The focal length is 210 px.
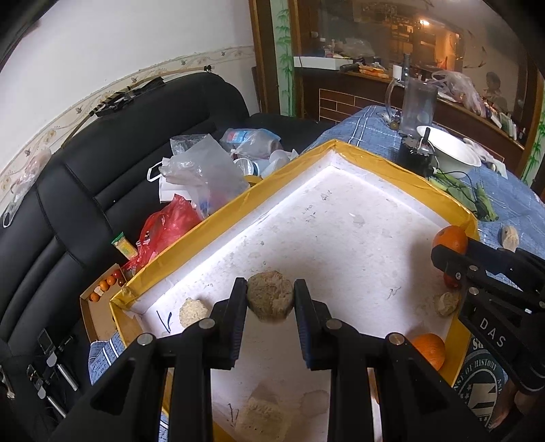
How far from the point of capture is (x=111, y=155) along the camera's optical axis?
1.824ft

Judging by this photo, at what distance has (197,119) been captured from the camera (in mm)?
800

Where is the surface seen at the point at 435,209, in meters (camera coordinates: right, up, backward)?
(0.206, 0.025, -0.203)

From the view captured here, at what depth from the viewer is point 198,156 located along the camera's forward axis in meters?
0.485

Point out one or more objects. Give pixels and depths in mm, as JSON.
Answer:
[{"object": "cluttered wooden sideboard", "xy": [375, 91], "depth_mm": 660}, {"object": "black leather sofa", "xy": [102, 170], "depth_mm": 540}]

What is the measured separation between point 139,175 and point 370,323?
31.82 inches

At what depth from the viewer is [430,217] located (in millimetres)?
209

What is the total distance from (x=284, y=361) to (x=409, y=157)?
0.305 m

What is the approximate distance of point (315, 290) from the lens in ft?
0.556

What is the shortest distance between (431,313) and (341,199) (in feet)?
0.538

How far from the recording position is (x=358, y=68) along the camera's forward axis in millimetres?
671

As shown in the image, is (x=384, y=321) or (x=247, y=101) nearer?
(x=384, y=321)

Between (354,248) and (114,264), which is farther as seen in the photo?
(114,264)

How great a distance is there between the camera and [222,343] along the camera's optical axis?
0.227 feet

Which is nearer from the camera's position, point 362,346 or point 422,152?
point 362,346

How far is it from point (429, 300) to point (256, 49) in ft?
4.300

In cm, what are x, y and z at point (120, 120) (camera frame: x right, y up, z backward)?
(-55.7, 40.6, -55.4)

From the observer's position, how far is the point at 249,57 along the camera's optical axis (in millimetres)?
1066
